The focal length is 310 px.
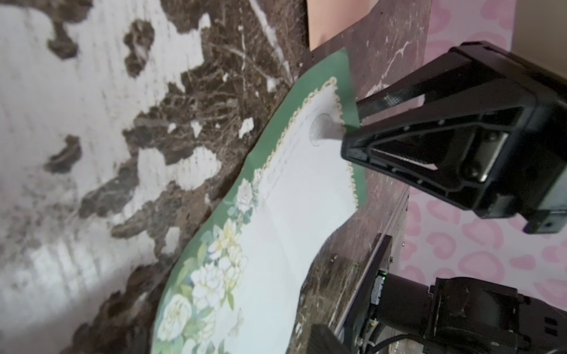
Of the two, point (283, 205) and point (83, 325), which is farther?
point (283, 205)

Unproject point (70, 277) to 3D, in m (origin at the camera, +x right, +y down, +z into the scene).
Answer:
(-0.054, 0.024, 0.069)

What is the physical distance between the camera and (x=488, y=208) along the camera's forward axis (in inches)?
7.41

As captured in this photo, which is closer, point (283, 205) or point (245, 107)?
point (245, 107)

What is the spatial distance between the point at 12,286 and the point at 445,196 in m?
0.198

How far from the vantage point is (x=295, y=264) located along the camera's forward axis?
0.196m

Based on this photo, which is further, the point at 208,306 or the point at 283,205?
the point at 283,205

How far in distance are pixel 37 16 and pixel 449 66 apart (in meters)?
0.201

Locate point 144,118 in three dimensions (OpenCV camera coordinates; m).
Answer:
(-0.040, -0.016, 0.081)

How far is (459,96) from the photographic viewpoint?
0.173 meters

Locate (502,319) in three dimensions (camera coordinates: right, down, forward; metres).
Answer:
(0.219, 0.136, 0.368)

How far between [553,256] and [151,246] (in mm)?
763

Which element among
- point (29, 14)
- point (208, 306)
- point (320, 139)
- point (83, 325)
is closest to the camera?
point (29, 14)

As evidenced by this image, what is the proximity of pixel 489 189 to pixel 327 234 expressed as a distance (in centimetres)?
9.9

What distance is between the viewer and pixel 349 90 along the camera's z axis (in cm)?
21.1

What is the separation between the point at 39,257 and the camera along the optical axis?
0.203ft

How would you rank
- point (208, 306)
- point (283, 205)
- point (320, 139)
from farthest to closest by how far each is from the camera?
1. point (320, 139)
2. point (283, 205)
3. point (208, 306)

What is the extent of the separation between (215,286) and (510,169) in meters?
0.160

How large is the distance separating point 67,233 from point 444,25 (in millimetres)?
674

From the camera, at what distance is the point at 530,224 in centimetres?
18.1

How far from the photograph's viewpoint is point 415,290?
0.424 metres

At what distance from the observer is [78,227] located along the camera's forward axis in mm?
69

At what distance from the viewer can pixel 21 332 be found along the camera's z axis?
61mm
